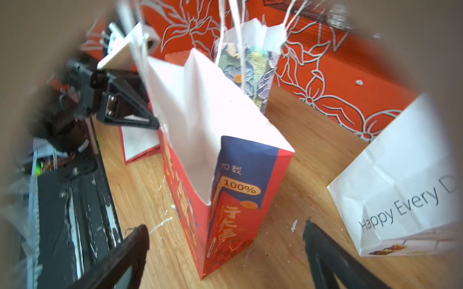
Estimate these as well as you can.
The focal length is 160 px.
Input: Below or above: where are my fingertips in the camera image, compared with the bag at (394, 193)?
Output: The fingertips appear below the bag at (394, 193) in the camera image.
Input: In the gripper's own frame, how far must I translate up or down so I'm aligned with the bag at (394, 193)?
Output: Move the gripper 10.2 cm down.
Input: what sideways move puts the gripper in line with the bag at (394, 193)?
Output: That's 27.4 cm to the right.
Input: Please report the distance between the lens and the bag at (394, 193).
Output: I'd estimate 26.5 cm.
